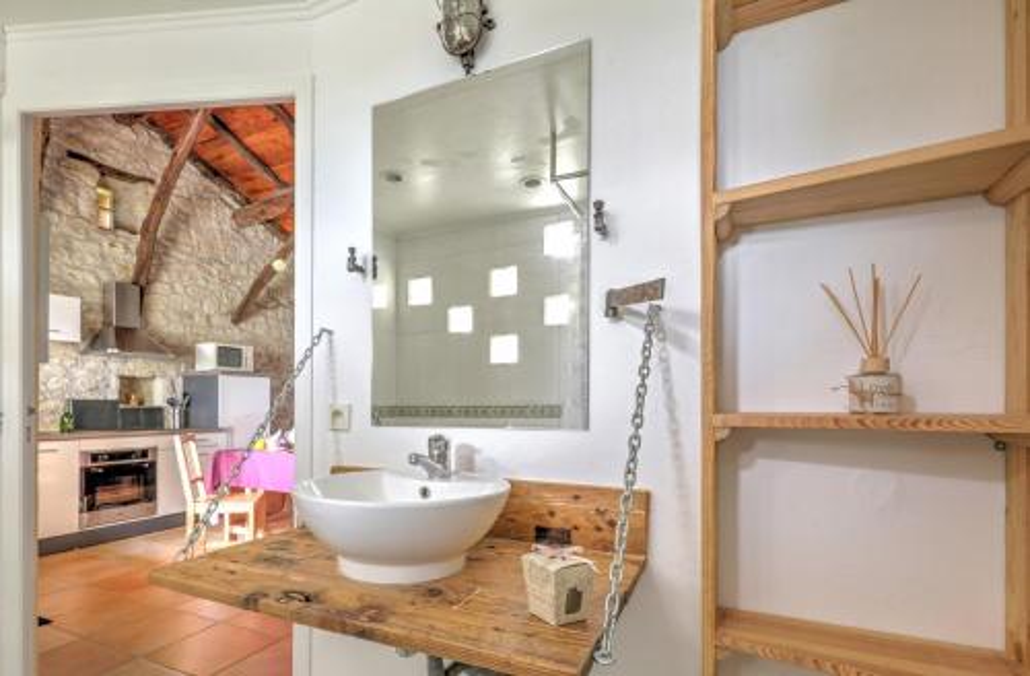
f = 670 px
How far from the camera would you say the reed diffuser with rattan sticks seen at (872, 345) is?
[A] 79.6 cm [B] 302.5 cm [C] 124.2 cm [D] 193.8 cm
C
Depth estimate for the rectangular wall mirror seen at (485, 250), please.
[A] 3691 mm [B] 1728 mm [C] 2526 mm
B
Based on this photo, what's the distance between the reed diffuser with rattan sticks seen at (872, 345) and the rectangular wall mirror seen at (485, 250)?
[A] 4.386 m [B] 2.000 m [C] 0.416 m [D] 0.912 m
D
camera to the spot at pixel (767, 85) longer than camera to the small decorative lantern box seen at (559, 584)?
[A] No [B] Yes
B
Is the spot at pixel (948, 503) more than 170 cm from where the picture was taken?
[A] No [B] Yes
A
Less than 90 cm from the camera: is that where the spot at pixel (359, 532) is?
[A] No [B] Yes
A
